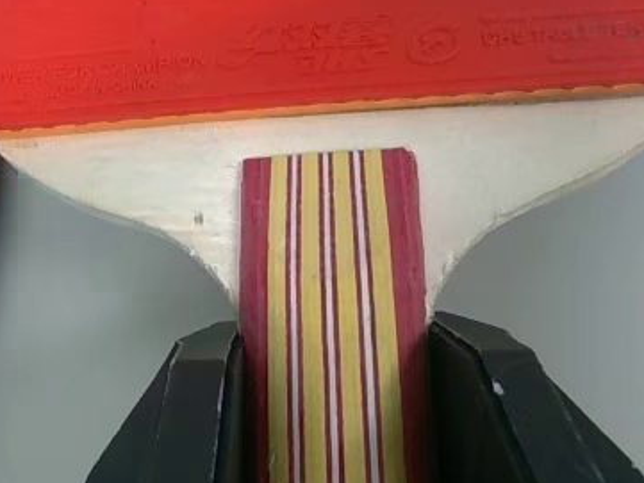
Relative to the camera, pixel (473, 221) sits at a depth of 0.098 m.
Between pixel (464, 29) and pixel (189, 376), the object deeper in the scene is pixel (464, 29).
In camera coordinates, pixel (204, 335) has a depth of 0.089 m.
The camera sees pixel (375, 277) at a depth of 0.088 m.
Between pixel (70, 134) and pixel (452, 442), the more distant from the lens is pixel (70, 134).
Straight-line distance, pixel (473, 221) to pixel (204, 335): 0.039 m.
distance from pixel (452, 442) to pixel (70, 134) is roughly 0.071 m
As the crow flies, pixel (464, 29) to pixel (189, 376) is 0.066 m.
